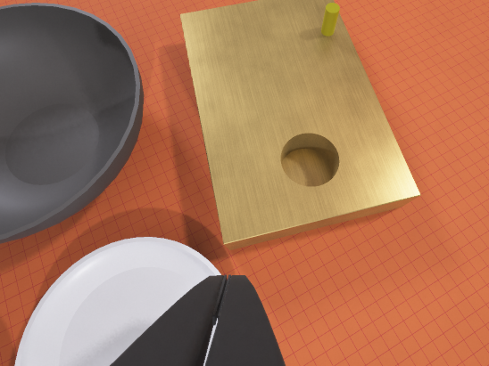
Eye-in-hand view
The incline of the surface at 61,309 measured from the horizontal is 28 deg.
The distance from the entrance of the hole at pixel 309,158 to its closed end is 2.7 centimeters.
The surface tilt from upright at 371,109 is 90 deg.
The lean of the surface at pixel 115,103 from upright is 58 deg.
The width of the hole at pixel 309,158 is 4.3 centimeters.
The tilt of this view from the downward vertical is 20 deg.
